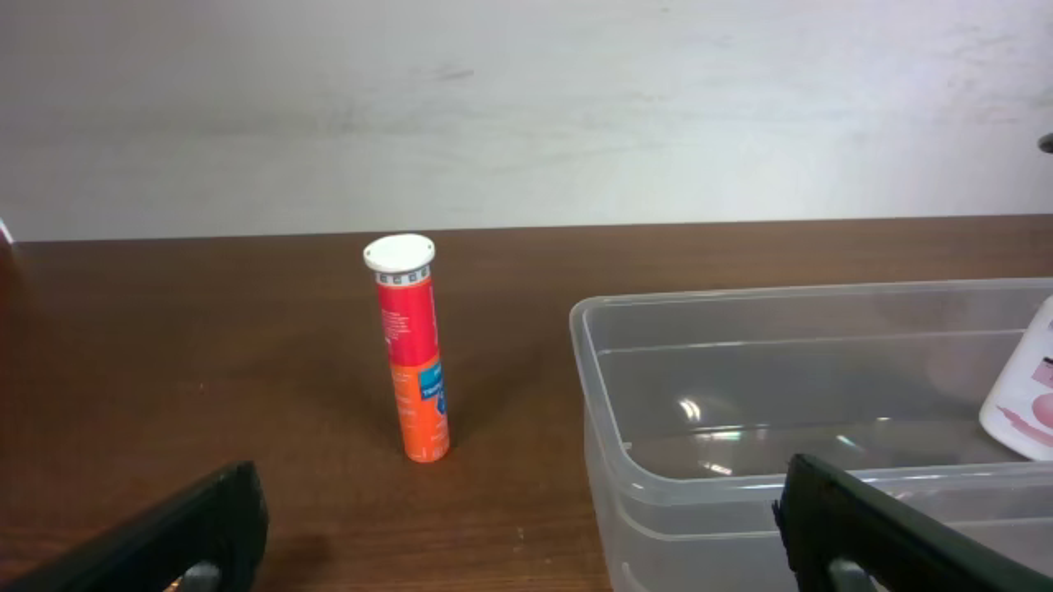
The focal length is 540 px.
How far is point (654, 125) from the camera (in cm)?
58.8
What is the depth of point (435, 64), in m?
0.545
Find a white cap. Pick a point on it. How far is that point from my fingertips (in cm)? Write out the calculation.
Where the fingertips would meet: at (522, 486), depth: about 9.5 cm
White cap: at (397, 254), depth: about 26.3 cm
Forward = object depth - fingertip depth = 26.3 - 9.5 = 16.8 cm
Right of the fingertips: about -6.3 cm
Down from the fingertips: about -5.5 cm
Total distance = sqrt(forward^2 + right^2 + down^2) = sqrt(16.8^2 + (-6.3)^2 + (-5.5)^2) = 18.8 cm
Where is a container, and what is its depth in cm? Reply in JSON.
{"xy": [744, 377], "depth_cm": 32.4}
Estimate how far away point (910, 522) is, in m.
0.068
